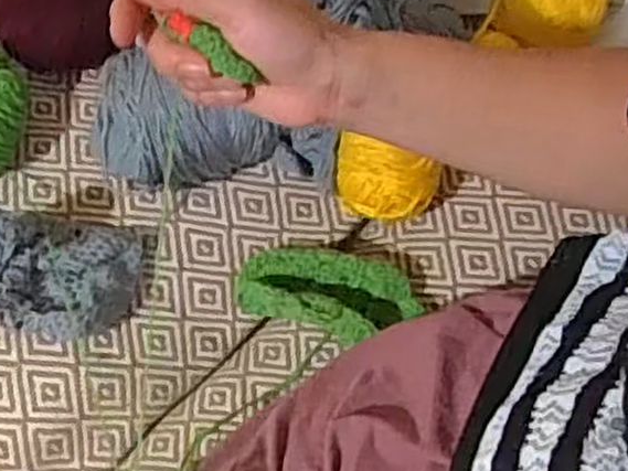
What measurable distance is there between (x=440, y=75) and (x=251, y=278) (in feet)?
0.70

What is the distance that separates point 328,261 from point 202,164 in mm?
103

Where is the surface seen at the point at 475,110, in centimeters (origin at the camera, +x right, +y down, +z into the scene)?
(7.7, -6.0, 41.9)

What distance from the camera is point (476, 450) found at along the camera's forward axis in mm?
409

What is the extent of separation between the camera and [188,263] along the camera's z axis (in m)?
0.57

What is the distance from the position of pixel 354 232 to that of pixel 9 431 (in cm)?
25.9

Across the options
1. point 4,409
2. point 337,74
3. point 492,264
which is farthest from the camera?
point 492,264

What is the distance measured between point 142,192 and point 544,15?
309 millimetres

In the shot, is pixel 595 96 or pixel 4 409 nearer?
pixel 595 96

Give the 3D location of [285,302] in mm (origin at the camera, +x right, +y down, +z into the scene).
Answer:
(-18, 41, 531)

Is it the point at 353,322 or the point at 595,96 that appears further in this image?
the point at 353,322

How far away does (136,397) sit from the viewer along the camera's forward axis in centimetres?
53.5

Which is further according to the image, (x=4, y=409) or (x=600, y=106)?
(x=4, y=409)

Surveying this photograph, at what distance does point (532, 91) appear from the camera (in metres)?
0.42

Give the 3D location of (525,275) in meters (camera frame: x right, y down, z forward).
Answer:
(0.138, 0.026, 0.579)

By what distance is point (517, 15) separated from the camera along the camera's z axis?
62.1cm

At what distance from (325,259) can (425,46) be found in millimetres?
191

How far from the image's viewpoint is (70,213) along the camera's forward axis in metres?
0.56

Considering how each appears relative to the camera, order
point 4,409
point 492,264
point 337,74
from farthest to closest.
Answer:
point 492,264
point 4,409
point 337,74

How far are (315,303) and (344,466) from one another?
12.2 cm

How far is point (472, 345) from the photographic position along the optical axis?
0.47 meters

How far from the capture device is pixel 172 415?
54.8 cm

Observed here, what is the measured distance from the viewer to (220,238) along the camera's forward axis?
57.6cm
